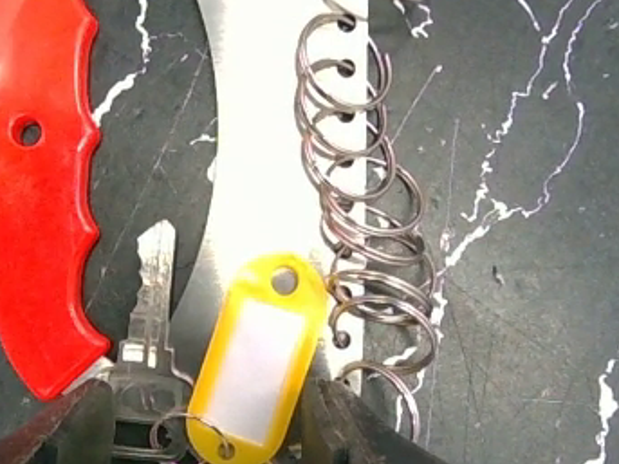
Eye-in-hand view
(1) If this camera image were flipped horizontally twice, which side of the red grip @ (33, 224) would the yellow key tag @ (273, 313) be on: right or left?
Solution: right
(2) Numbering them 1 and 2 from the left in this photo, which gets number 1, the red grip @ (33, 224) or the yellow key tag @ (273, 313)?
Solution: the red grip
